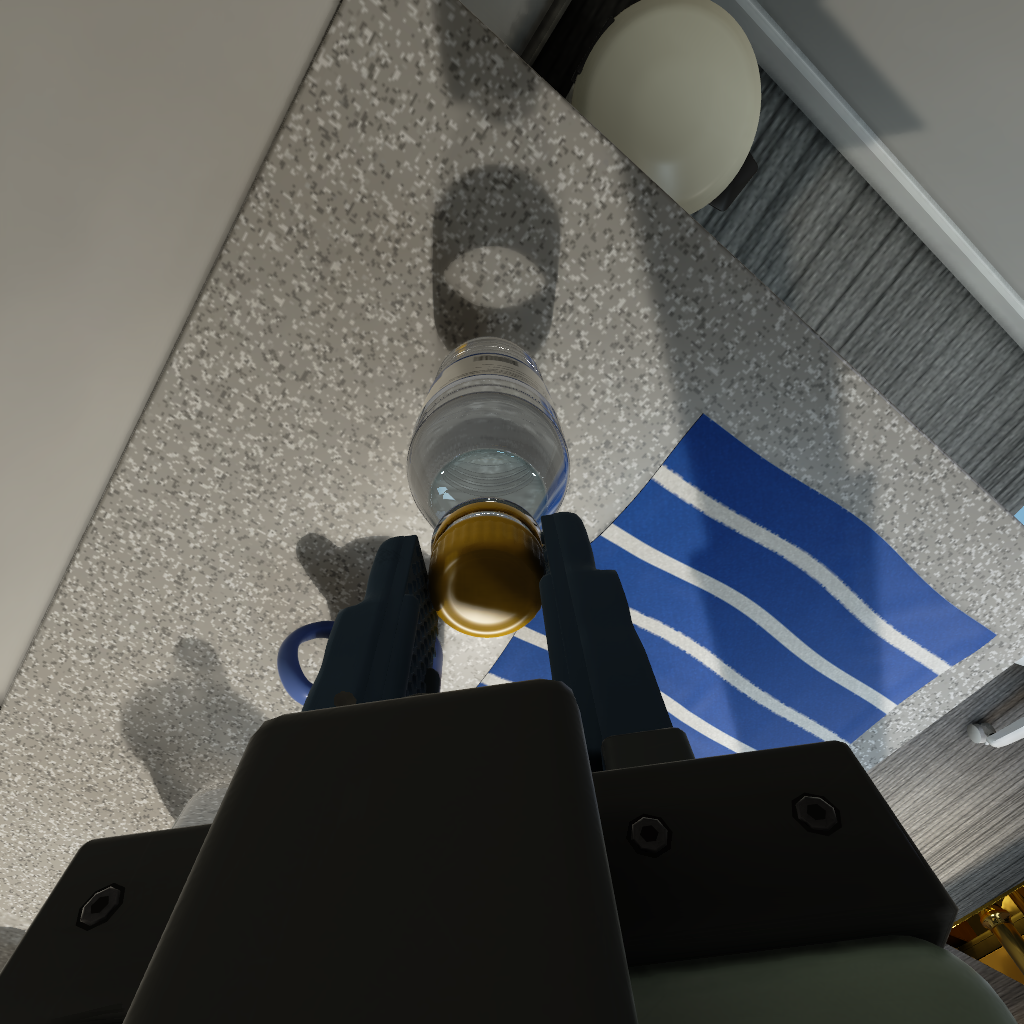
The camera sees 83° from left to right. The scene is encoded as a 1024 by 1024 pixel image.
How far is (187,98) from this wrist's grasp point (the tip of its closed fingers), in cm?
20.6

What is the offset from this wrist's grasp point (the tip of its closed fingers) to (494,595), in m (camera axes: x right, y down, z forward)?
(0.002, 0.006, -0.010)

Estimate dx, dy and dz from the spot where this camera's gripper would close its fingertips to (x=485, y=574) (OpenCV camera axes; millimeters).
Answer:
(0, 0, -12)

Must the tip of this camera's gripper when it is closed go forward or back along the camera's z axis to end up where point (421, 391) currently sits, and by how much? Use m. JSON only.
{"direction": "forward", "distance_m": 0.187}

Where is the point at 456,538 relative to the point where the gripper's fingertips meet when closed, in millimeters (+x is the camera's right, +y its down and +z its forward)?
(-7, -9, -12)

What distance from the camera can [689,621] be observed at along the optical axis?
423 millimetres

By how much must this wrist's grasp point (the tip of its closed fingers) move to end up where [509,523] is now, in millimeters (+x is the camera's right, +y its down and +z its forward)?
(6, -12, -6)

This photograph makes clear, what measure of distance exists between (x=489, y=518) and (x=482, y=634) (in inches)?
1.22

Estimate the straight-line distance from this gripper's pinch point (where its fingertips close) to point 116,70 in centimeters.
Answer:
18.4

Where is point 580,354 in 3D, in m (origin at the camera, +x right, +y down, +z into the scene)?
(0.040, -0.092, 0.338)

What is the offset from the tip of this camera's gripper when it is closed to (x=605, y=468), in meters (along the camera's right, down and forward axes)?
(0.067, -0.043, 0.212)

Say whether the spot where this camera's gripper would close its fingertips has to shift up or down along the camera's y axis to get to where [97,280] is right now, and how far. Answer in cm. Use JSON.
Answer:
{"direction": "up", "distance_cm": 10.6}

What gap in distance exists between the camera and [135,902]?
6.4 centimetres

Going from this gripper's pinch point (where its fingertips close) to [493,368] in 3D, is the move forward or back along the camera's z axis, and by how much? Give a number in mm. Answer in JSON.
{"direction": "forward", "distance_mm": 84}

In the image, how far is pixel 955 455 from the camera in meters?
1.363

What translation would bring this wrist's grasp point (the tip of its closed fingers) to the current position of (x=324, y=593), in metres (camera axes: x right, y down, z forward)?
(-0.125, 0.042, 0.246)

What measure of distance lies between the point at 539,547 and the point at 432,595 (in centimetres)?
3.1

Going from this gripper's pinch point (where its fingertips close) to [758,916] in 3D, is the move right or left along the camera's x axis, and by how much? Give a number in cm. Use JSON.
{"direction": "right", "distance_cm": 3.0}

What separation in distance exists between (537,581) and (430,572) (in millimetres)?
27

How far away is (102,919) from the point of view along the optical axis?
62 mm
